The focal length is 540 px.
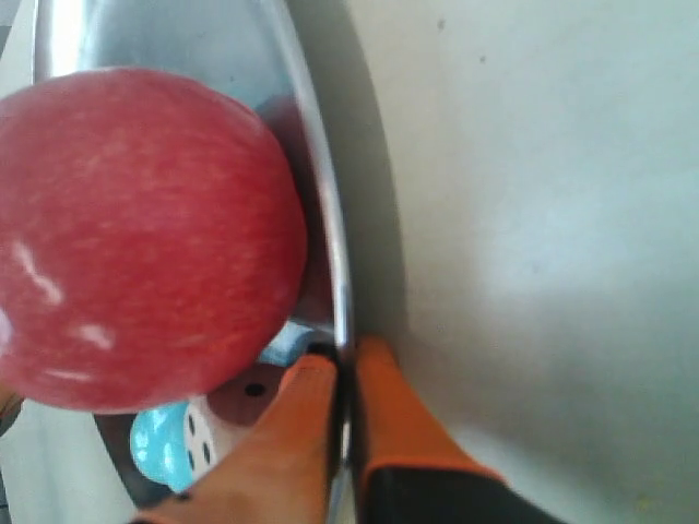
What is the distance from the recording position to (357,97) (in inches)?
4.68

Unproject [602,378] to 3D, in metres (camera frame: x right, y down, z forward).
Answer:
(0.041, 0.023, 0.088)

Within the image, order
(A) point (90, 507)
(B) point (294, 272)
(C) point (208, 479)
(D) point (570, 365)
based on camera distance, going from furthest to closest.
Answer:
1. (A) point (90, 507)
2. (B) point (294, 272)
3. (D) point (570, 365)
4. (C) point (208, 479)

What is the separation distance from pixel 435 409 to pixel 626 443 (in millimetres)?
40

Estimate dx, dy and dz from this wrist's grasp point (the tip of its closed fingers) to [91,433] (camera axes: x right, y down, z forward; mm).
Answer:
(-157, 88, 214)

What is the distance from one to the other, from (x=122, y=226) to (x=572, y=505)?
0.09 m

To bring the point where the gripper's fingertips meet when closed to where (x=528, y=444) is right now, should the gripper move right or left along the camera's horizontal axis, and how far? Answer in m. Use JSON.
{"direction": "right", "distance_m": 0.034}

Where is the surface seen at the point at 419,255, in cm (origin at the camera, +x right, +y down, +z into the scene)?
(1.5, 0.4, 11.3)

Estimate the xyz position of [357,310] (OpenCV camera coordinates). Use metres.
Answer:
(0.002, 0.017, 0.130)

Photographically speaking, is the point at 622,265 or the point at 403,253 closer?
the point at 622,265

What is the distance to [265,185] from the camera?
0.10 m

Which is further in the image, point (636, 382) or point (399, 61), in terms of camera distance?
point (399, 61)

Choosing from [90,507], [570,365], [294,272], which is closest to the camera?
[570,365]

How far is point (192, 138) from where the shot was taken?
98mm

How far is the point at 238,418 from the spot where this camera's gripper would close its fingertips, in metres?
0.03

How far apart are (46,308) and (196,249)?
25 millimetres

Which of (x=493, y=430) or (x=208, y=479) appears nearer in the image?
(x=208, y=479)

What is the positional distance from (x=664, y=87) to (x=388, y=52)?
0.05 metres

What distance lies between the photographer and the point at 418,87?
0.11 metres

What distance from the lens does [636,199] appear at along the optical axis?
0.08m

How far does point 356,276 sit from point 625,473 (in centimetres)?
6.6

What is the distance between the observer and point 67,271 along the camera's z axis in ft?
0.29

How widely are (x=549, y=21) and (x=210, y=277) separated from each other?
0.07m

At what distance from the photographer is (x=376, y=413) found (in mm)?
86

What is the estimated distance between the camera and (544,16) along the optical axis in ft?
0.28

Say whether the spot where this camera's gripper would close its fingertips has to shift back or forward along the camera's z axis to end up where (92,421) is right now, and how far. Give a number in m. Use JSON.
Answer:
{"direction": "forward", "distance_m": 0.207}

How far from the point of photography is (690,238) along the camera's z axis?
76 mm
